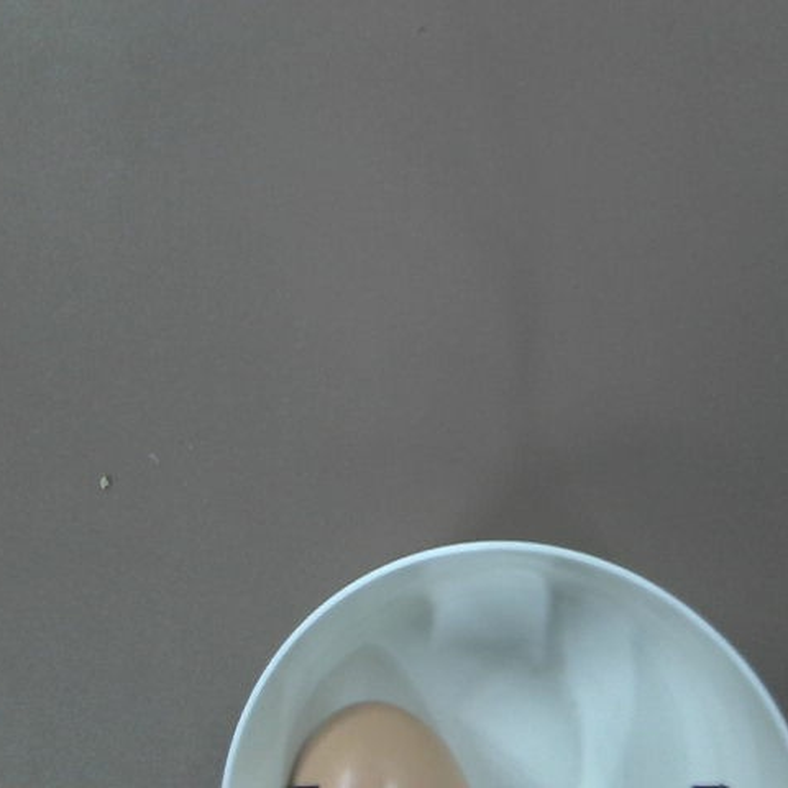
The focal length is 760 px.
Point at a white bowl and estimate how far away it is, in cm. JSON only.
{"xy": [554, 665], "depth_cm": 19.5}
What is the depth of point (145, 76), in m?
0.225
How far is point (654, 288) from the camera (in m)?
0.203
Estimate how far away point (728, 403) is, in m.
0.199
